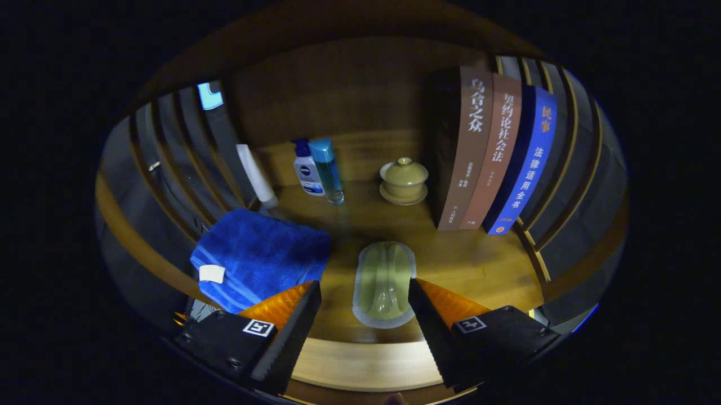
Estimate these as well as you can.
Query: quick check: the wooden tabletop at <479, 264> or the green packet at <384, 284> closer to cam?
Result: the green packet
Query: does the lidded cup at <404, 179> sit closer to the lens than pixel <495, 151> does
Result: no
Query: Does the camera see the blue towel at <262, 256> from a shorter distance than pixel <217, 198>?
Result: yes
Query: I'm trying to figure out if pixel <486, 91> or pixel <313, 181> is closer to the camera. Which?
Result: pixel <486, 91>
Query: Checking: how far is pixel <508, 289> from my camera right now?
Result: about 174 mm
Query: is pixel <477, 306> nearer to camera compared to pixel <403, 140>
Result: yes
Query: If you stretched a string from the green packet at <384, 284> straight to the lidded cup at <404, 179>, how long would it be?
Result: about 186 mm
